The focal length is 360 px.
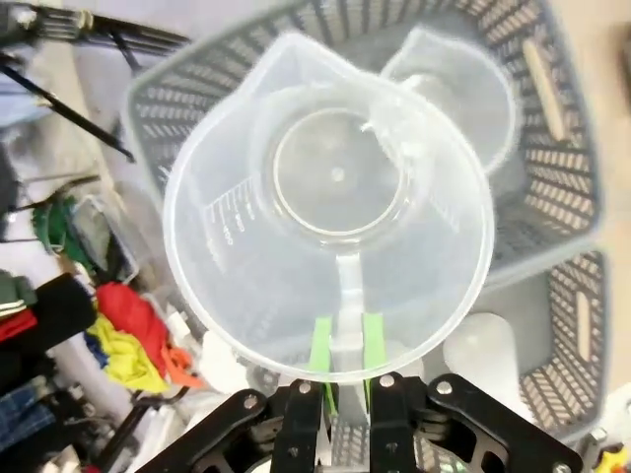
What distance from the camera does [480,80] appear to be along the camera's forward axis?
0.217 m

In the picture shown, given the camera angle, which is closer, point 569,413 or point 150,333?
point 569,413

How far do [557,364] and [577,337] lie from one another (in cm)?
8.4

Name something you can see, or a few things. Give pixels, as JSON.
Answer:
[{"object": "clear graduated beaker", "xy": [335, 198]}]

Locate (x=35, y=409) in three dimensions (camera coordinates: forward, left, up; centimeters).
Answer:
(71.9, 82.2, -48.6)

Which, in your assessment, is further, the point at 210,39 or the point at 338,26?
the point at 338,26

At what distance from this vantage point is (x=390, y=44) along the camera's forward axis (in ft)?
0.958

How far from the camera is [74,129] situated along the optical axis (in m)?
1.282

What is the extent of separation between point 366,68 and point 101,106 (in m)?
1.397

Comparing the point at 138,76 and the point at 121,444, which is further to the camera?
the point at 121,444

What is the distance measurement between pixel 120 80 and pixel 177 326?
3.399 ft

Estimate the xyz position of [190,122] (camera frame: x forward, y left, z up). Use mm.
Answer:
(302, 117, 110)

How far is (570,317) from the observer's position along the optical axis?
0.979 feet

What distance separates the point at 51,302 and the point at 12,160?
3.481ft

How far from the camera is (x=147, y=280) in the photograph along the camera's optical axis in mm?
1368

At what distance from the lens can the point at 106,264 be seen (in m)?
1.243

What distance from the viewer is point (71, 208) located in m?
1.234

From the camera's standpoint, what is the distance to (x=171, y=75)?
8.79 inches
